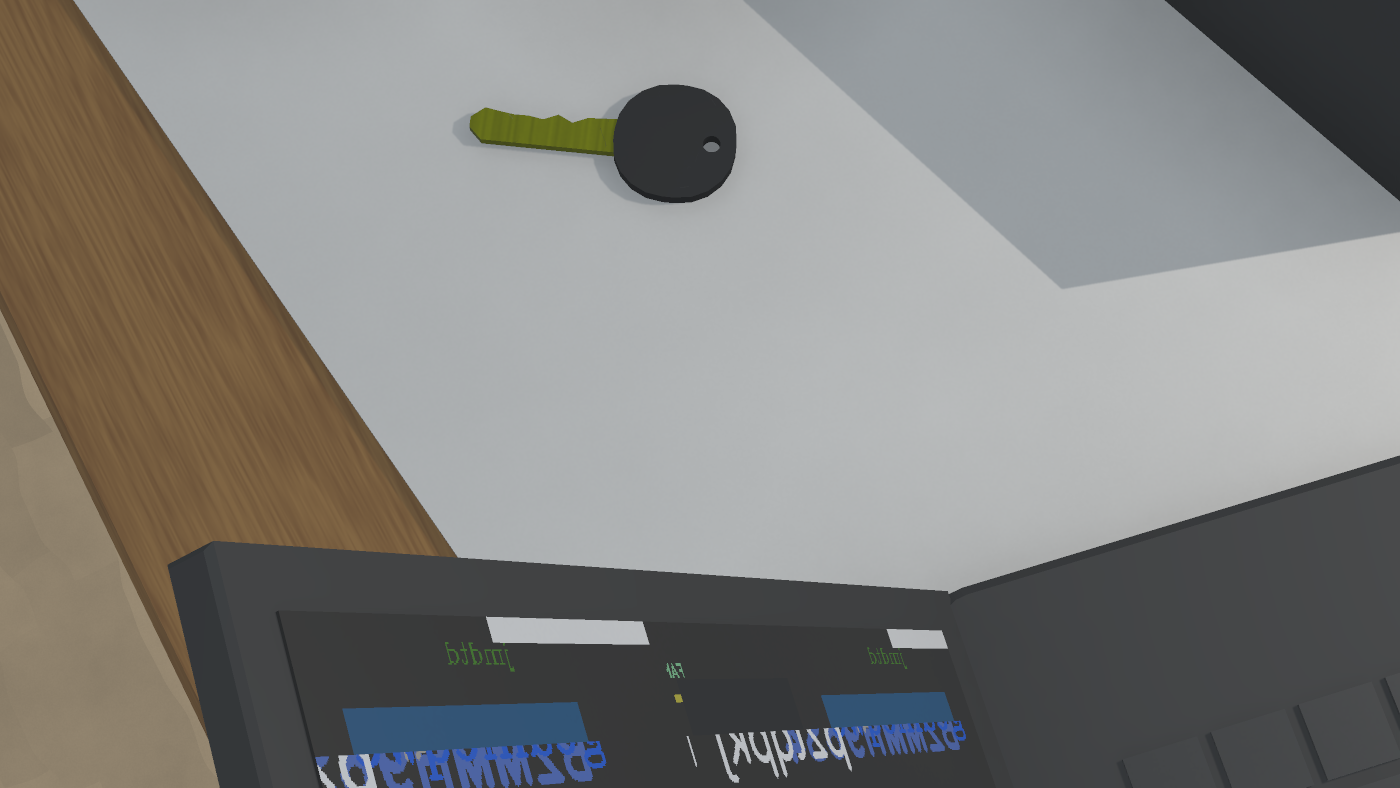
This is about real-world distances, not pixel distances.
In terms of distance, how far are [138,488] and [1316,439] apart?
0.255 metres

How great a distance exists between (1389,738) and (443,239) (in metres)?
0.227

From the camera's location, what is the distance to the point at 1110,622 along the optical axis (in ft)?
1.441

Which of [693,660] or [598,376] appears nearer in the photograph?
[693,660]

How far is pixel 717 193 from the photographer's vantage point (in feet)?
1.578

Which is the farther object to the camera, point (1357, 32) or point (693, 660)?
point (1357, 32)

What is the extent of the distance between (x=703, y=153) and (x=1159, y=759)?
0.165 meters

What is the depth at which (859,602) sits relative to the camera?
404 mm

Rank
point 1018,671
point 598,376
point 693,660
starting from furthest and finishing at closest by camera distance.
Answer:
point 598,376 > point 1018,671 > point 693,660

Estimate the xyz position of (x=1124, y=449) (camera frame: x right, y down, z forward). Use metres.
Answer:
(0.092, 0.012, 0.463)

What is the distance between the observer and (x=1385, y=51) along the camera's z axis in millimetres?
445

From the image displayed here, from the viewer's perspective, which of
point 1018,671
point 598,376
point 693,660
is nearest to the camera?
point 693,660

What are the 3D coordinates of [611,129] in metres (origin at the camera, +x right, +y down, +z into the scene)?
(-0.020, -0.060, 0.483)

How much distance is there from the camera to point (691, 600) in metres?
0.351

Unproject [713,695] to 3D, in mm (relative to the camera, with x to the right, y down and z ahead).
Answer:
(2, 48, 343)

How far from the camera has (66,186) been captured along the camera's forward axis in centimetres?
48.3

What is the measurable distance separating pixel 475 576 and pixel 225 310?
192mm

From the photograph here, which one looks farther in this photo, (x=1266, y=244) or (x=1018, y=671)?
(x=1266, y=244)

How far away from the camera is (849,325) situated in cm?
47.2

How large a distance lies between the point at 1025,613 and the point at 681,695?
0.413ft

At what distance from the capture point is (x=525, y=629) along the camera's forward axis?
307mm

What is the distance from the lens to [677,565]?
1.492 ft

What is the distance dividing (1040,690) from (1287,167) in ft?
0.451
